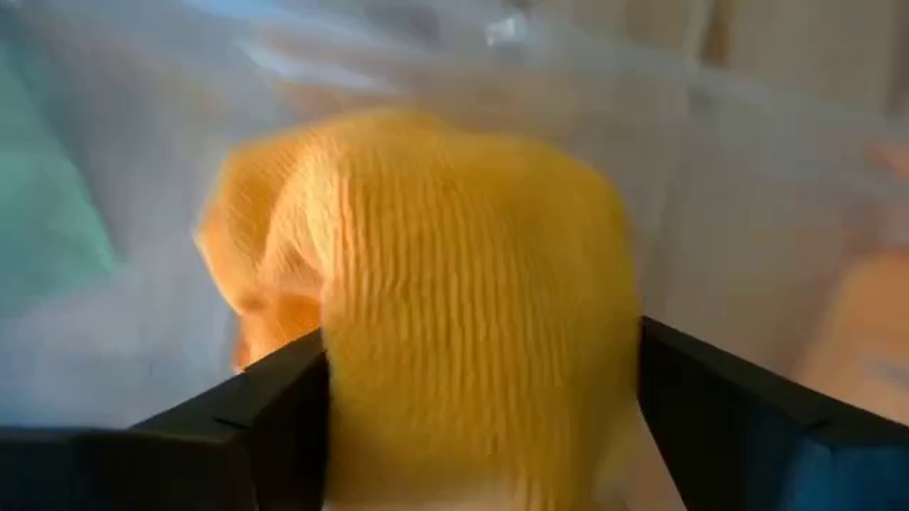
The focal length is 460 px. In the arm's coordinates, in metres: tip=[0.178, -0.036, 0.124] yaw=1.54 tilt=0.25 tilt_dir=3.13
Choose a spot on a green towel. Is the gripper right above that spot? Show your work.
Green towel: pixel (54, 243)
Going straight down, the gripper lands at: (500, 339)
Gap right in the picture ≈ -0.219 m
Gap up in the picture ≈ 0.017 m
Picture right, in the arm's axes = (cos(yaw), sin(yaw)) = (cos(1.54), sin(1.54)) = (0.031, 1.000)
Picture up, in the arm's axes = (-sin(yaw), cos(yaw)) = (-1.000, 0.031)
Move = gap right · picture right + gap up · picture up = -0.219 · (0.031, 1.000) + 0.017 · (-1.000, 0.031) = (-0.024, -0.218) m
Goal = tip + move = (0.178, -0.036) + (-0.024, -0.218) = (0.154, -0.254) m
Length of the move = √((-0.024)² + (-0.218)²) = 0.219 m
Lined up (within 0.02 m)? 0.219 ≥ 0.02, so no
